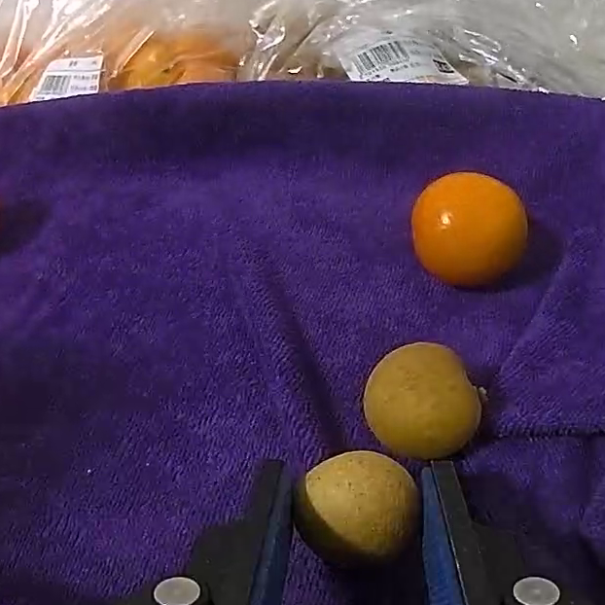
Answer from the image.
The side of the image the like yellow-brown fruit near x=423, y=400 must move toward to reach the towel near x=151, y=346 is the left.
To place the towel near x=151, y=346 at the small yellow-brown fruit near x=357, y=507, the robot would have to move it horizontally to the right in the image.
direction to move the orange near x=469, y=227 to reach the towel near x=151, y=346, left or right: left
